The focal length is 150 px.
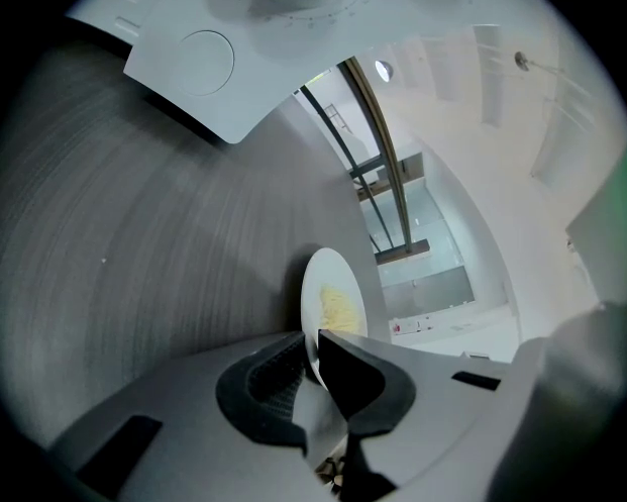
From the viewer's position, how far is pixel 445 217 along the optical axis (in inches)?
133.01

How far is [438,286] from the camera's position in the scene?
3085 millimetres

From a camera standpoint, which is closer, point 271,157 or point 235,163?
point 235,163

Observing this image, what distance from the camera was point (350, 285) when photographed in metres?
0.19

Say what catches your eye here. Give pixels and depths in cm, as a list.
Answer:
- plate [317,288]: 14.3 cm

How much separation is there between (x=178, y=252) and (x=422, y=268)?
450.6 centimetres

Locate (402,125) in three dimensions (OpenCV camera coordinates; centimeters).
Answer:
(231.7, -331.9, 307.0)

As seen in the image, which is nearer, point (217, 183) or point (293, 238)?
point (217, 183)

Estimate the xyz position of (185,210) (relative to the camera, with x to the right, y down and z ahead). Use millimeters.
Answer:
(-72, -23, 70)

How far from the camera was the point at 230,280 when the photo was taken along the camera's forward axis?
83 millimetres

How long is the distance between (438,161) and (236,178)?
3.95m

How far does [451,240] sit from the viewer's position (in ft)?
10.59

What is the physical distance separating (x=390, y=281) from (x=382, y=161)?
3710 millimetres

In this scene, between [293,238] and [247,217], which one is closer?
[247,217]

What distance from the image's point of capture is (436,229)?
11.612 ft

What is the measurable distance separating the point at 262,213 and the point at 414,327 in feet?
11.52

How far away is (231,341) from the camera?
7.0 centimetres

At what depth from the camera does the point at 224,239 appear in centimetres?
8.8
